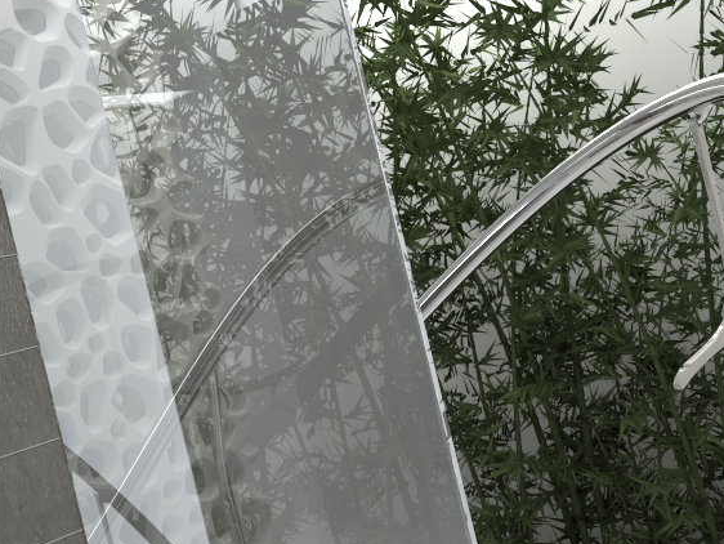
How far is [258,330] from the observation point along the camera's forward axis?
1917 millimetres

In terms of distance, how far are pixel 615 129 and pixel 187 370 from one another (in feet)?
4.61

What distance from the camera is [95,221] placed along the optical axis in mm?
1697

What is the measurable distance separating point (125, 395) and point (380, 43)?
436cm

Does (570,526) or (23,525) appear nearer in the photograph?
(23,525)

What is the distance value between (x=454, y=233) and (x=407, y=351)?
9.55ft

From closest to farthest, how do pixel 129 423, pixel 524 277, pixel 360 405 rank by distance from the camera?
pixel 129 423 < pixel 360 405 < pixel 524 277

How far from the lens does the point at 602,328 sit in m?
4.56

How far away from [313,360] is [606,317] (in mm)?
3146

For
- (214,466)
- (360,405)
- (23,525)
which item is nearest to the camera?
(23,525)

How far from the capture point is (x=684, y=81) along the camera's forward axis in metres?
4.90

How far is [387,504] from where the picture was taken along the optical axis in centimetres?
209

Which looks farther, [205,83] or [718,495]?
[718,495]

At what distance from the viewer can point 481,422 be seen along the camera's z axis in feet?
16.1

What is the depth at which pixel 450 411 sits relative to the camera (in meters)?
4.98

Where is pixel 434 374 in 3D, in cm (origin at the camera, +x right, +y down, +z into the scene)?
(14, 20, 227)

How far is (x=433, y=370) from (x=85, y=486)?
86 centimetres

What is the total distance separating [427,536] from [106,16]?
3.65ft

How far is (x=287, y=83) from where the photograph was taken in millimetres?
2080

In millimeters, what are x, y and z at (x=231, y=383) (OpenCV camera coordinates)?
(-213, 182, 1850)

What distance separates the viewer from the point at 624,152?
4.70 m

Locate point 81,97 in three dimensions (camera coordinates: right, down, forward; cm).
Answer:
(-43, -27, 172)
